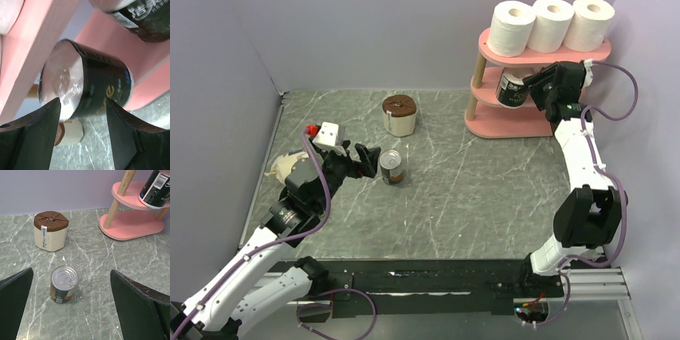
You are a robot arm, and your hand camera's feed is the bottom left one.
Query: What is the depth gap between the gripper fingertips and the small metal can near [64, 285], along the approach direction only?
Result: about 8.8 cm
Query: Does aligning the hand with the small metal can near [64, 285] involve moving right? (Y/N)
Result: N
